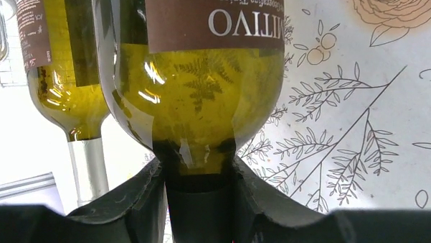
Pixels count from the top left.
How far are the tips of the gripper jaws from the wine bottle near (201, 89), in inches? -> 2.5 inches away.
